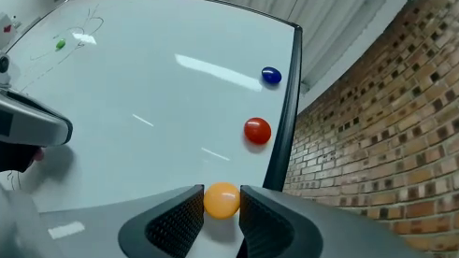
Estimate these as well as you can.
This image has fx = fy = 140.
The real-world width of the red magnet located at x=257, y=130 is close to 0.03 m.
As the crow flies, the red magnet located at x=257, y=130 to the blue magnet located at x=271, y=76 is 0.09 m.
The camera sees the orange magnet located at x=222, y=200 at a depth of 0.11 m.
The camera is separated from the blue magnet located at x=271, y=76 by 0.19 m.
